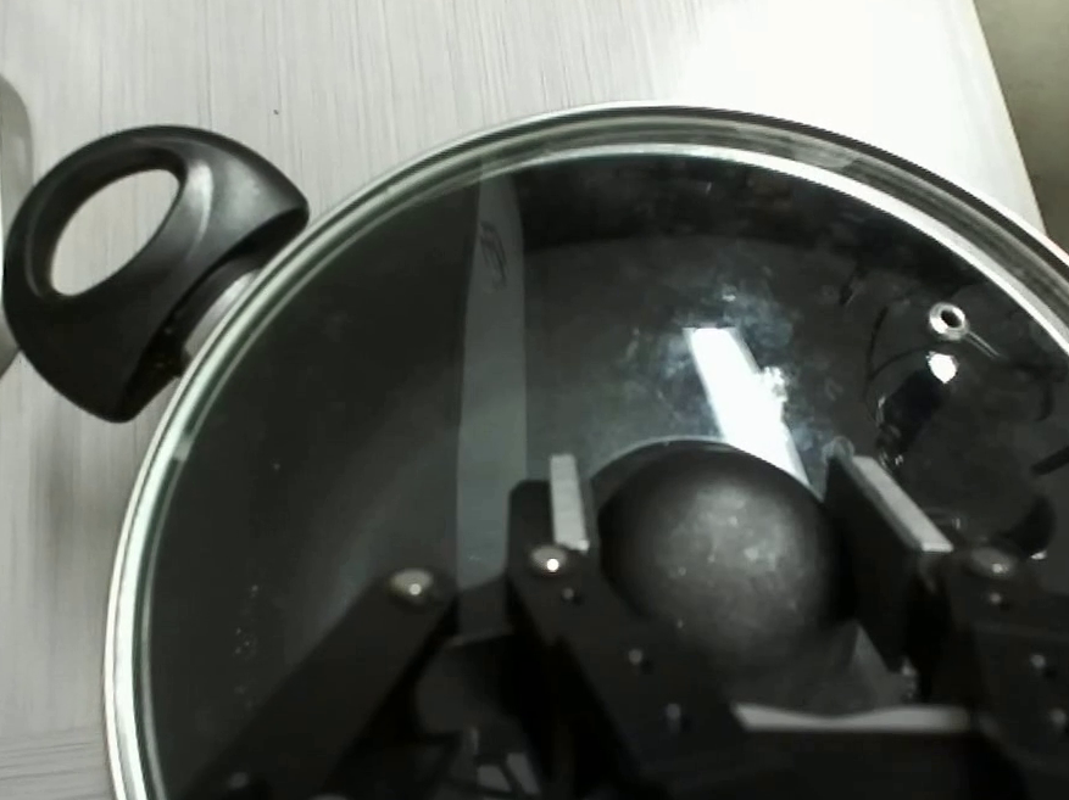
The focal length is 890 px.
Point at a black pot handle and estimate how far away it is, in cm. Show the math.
Position in the image: (99, 336)
Endpoints: (34, 366), (226, 139)
Span in pixels = √((226 − 34)² + (366 − 139)²) = 297 px
Real span ≈ 7.9 cm
Depth = focal length × real span ÷ span in pixels = 890 × 7.9 ÷ 297 = 23.7 cm
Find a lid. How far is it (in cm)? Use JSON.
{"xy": [635, 279], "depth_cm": 23.2}
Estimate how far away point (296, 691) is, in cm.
9.7
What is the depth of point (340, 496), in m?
0.222
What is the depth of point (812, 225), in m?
0.232
